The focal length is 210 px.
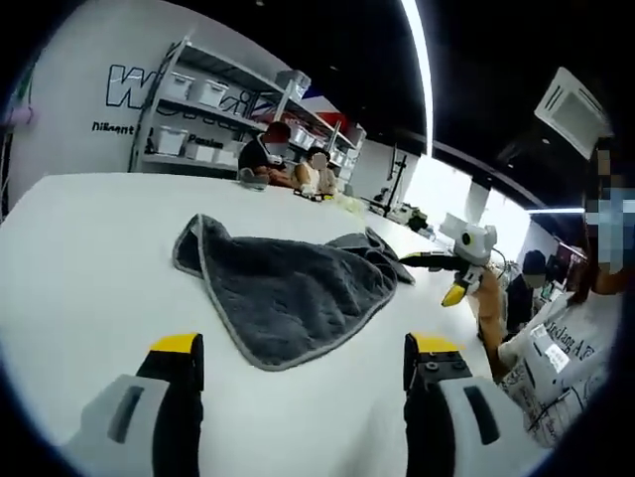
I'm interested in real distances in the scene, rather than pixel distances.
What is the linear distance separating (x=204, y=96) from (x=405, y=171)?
5.595 m

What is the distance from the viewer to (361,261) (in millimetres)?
355

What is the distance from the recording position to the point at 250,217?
56.2cm

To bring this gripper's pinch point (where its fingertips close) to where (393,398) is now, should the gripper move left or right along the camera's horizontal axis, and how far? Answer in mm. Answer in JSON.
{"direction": "right", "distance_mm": 90}

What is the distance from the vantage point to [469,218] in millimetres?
4644

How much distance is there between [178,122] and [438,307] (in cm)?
277.8

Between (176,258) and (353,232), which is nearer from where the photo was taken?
(176,258)

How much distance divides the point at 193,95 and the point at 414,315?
2.275 metres

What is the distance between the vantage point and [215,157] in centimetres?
198.4

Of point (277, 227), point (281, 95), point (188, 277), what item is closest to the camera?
point (188, 277)

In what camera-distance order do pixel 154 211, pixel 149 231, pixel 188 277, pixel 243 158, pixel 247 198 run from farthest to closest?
1. pixel 243 158
2. pixel 247 198
3. pixel 154 211
4. pixel 149 231
5. pixel 188 277

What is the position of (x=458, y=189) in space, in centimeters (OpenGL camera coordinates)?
(419.0, 146.1, -471.6)

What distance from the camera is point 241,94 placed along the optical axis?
2.265 metres

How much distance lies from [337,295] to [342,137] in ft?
14.016

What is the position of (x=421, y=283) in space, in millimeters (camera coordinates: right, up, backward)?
(319, -123, -538)

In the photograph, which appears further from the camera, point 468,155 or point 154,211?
point 468,155

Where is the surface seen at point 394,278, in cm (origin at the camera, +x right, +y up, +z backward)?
(18.5, -8.4, -43.4)

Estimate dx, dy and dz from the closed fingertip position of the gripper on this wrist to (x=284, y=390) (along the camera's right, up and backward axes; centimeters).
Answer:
(-2.1, -8.1, -2.6)

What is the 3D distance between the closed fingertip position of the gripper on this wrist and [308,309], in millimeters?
128

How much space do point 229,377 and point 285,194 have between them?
1.073 m

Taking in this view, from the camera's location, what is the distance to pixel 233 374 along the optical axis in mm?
148

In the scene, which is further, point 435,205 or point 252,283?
point 435,205

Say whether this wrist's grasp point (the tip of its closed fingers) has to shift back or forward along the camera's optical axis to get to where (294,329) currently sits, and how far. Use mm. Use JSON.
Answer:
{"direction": "forward", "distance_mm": 88}

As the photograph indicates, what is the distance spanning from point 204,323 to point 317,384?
5.11 inches

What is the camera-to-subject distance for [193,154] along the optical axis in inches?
71.33

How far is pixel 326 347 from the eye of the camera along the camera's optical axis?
0.687ft

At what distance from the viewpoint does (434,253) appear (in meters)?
0.372
